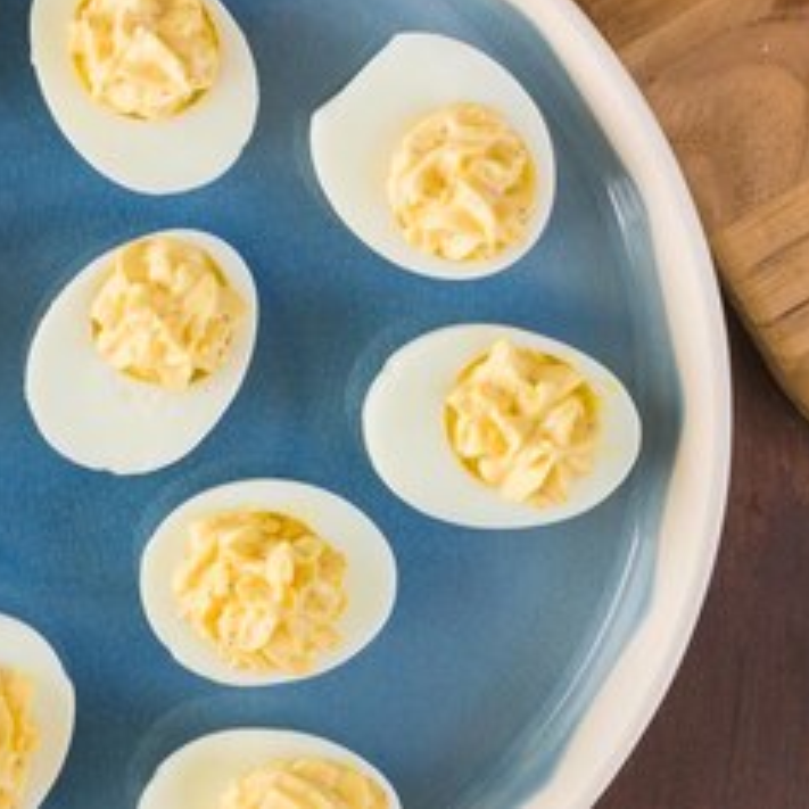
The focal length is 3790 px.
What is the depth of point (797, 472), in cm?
77.9
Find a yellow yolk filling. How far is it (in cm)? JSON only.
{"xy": [261, 588], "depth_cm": 74.1}
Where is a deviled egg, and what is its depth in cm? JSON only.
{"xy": [500, 428], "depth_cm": 74.1}
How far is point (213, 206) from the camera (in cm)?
75.8
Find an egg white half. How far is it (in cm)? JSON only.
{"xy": [428, 438], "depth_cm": 75.2}
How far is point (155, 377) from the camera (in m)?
0.745
